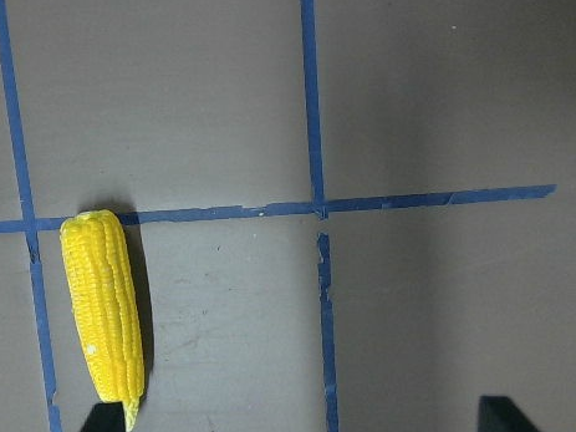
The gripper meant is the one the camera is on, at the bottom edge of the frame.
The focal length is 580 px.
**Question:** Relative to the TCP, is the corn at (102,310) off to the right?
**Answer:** No.

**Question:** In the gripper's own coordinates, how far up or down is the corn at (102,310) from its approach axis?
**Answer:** 5.6 cm down.

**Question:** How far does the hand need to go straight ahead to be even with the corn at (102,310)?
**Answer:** Approx. 28.4 cm.

